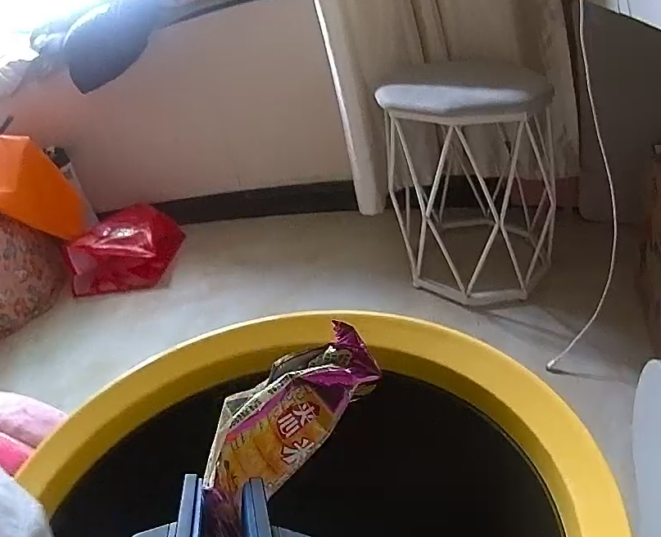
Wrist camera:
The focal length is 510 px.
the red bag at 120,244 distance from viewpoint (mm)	1406
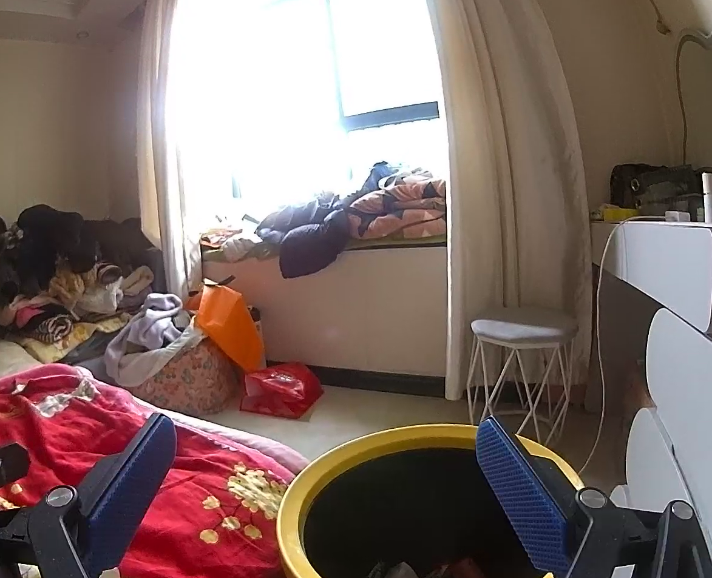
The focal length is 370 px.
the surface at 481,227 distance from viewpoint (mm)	1234
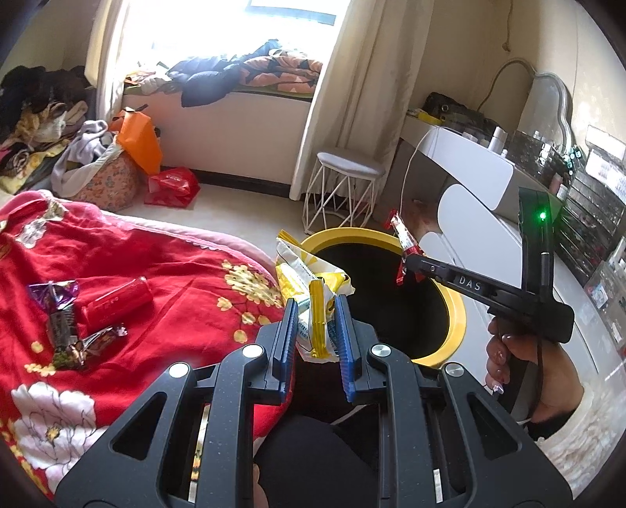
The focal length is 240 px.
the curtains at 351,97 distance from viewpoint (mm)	1095
